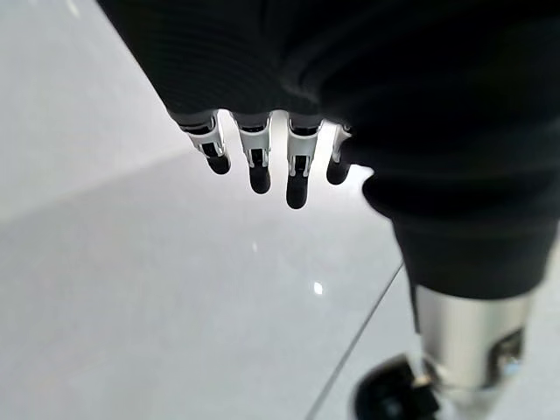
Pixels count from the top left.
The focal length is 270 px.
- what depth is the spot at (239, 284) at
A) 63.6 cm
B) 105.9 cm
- A)
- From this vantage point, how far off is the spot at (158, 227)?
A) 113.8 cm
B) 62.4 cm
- B)
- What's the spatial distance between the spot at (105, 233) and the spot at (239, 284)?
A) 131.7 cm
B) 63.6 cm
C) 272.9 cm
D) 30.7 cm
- D)
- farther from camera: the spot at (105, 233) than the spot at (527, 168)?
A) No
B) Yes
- B)
